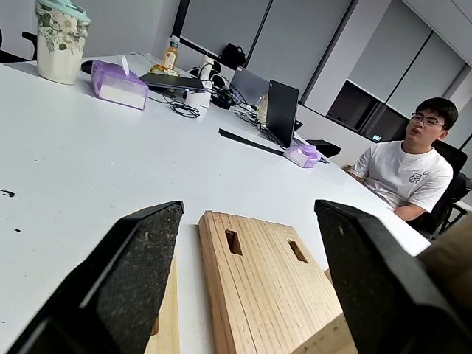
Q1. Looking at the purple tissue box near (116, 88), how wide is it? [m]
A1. It measures about 0.075 metres.

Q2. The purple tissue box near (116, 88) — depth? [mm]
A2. The depth is 498 millimetres.

